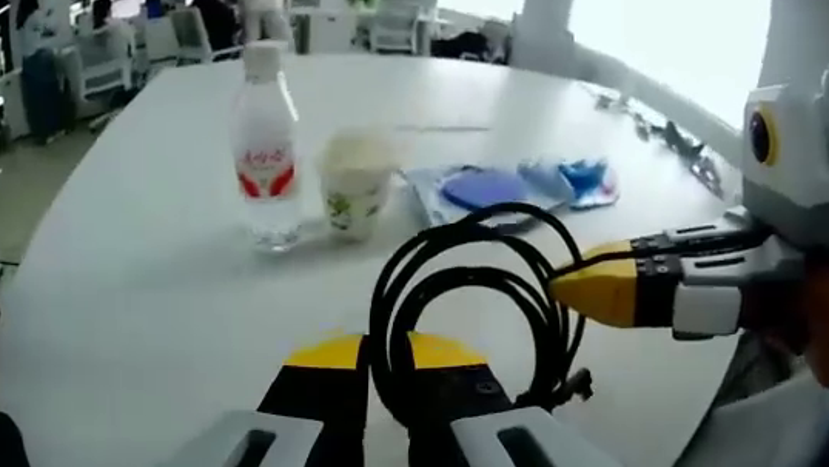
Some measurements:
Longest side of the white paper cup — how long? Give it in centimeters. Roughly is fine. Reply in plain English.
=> The longest visible dimension of the white paper cup is 10 centimeters.
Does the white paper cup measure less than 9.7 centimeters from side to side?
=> Yes.
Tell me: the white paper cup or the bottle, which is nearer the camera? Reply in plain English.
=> For the white paper cup versus the bottle, closer to the camera is the bottle.
